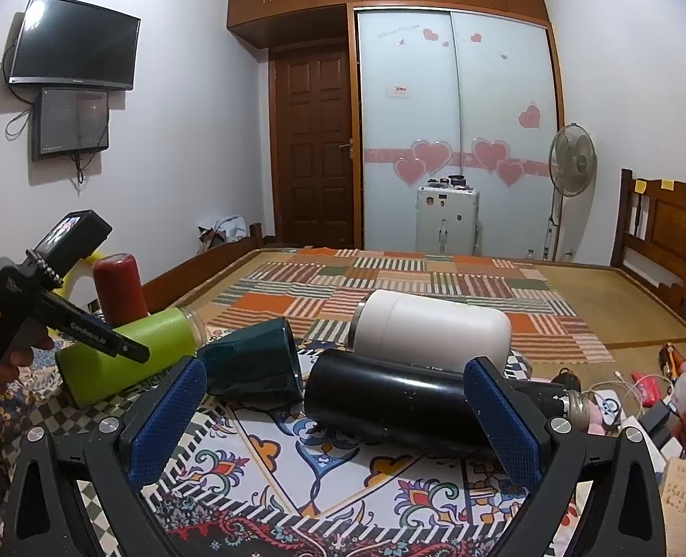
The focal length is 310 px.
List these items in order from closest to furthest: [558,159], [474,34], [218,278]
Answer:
[218,278]
[558,159]
[474,34]

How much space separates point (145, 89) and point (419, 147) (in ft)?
5.76

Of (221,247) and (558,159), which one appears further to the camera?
(558,159)

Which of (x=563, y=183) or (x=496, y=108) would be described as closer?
(x=563, y=183)

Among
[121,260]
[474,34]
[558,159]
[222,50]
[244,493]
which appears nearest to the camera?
[244,493]

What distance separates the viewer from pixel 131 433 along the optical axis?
2.35 inches

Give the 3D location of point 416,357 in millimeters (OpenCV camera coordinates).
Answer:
(58, 62, 231)

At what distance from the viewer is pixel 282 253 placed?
1.37m

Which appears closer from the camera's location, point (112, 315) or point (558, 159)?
point (112, 315)

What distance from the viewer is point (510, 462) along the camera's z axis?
0.227 ft

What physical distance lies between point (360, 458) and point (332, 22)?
2.75 m

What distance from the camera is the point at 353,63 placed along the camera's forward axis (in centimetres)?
174.2

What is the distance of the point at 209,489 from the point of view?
0.521 ft

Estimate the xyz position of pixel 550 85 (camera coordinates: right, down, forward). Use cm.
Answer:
(149.6, -136.4, 148.2)

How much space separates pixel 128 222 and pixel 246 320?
1.02 metres

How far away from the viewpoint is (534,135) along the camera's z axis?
165.7cm

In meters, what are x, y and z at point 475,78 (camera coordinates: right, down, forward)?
(0.922, -1.362, 1.624)

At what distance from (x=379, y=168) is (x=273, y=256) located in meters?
1.11

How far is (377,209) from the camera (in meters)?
2.12

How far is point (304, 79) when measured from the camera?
2.38m

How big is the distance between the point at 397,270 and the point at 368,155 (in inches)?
47.27

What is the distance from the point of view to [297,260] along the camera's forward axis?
1.27 m

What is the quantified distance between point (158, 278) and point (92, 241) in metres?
0.71
